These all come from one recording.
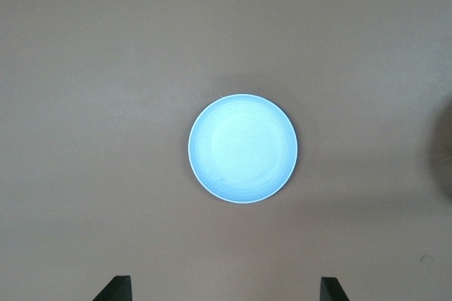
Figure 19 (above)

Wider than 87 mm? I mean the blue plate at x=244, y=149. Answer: yes
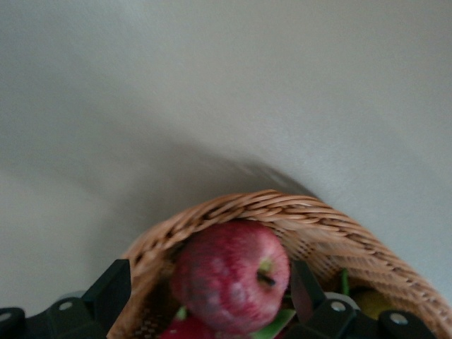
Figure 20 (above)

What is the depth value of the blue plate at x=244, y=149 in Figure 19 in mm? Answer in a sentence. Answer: The depth at the blue plate at x=244, y=149 in Figure 19 is 598 mm.
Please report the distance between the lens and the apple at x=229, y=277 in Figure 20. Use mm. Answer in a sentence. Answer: Relative to the camera, the apple at x=229, y=277 in Figure 20 sits at a depth of 165 mm.
